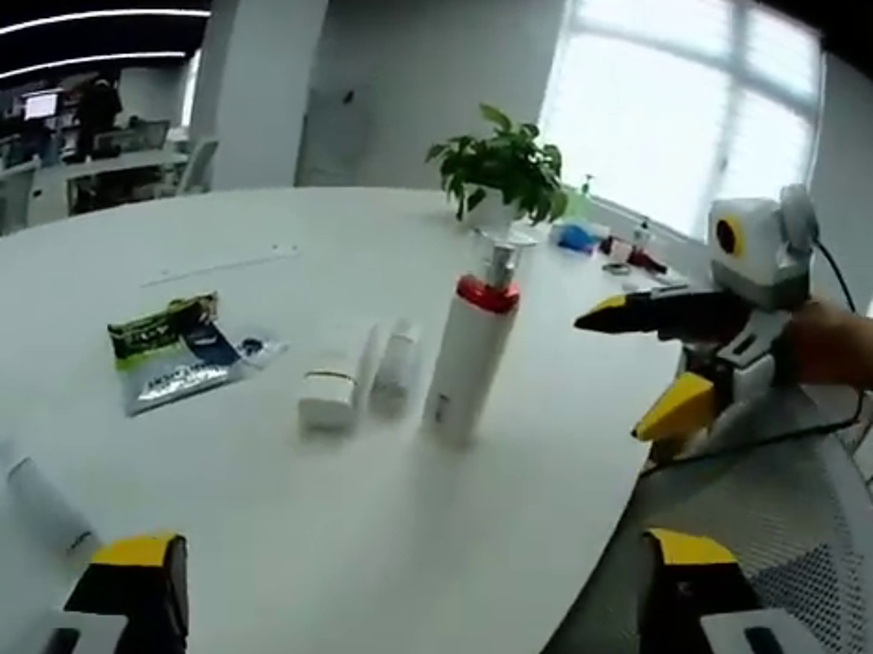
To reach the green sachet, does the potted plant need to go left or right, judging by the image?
left
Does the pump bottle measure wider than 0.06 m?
no
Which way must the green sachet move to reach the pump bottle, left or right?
right
